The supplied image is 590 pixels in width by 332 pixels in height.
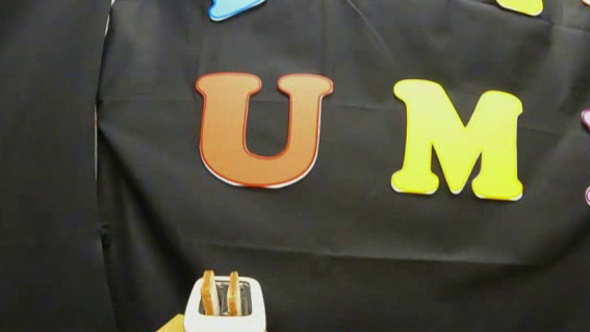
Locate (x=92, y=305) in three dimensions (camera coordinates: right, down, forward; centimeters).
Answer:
(-54.0, 40.7, 68.4)

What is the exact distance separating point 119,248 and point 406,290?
28.96 inches

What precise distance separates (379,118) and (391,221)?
0.265 metres

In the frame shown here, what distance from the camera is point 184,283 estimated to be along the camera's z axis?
734mm

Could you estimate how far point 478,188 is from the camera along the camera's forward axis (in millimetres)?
696

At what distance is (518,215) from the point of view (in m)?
0.671

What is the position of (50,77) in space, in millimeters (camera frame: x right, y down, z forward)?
(-569, -267, 605)

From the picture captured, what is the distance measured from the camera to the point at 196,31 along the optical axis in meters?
0.761

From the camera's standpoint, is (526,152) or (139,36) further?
(139,36)

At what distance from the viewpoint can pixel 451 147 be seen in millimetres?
711

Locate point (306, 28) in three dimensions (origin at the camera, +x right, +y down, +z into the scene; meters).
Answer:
(0.033, -0.381, 0.742)

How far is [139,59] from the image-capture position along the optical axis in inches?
29.65

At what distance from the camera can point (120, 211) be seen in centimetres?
75.4

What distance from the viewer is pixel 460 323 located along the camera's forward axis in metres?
0.681

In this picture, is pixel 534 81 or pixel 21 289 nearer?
pixel 21 289

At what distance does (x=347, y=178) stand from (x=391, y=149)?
0.420ft

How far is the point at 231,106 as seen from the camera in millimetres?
745

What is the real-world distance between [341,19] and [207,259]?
0.729 meters

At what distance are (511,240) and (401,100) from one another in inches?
18.52

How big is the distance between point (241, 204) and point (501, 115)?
0.676 m

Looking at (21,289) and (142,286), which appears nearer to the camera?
(21,289)
